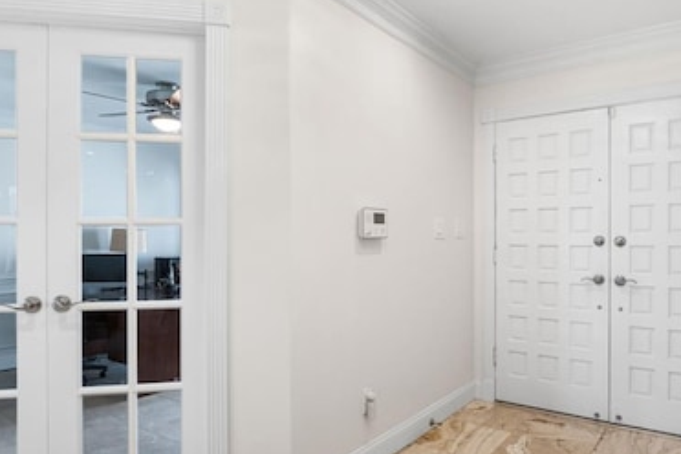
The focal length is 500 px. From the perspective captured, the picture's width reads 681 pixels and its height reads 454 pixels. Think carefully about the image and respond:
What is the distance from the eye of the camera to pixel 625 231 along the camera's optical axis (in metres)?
3.10

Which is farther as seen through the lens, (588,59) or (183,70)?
(588,59)

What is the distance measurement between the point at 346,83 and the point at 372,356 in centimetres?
149

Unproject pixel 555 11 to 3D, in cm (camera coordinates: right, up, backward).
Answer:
(129, 127, -285)

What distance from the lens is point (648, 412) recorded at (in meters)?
3.01

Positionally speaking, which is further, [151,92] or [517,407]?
[517,407]

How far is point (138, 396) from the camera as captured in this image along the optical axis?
7.55ft

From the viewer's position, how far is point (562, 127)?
3357 mm

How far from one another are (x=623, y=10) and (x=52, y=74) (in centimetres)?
300

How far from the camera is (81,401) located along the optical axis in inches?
89.5

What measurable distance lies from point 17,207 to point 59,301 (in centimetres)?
43

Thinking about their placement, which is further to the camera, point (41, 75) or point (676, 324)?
point (676, 324)

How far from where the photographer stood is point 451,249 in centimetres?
349

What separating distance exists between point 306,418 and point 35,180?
1587 mm

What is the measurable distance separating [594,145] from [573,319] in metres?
1.21

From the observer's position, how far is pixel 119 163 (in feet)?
7.55

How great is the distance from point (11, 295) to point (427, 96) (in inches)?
98.7

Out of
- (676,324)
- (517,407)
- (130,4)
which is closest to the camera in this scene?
(130,4)

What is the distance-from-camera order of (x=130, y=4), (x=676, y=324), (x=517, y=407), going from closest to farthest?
(x=130, y=4), (x=676, y=324), (x=517, y=407)

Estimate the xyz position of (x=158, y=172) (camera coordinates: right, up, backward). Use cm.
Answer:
(-80, 24, -232)

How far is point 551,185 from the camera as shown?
3401 millimetres

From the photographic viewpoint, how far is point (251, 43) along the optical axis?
2.28 m

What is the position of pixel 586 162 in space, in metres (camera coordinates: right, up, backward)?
(1.70, 0.44, -3.25)
